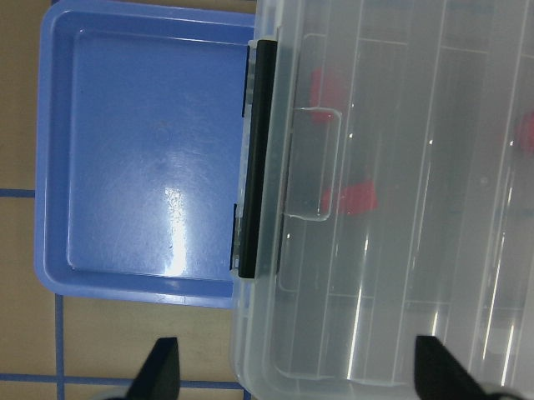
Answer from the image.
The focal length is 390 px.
**Question:** tool tip to the tray located at (151, 167), distance please
Report lengths in centimeters. Don't use digits.
**Answer:** thirty-five centimetres

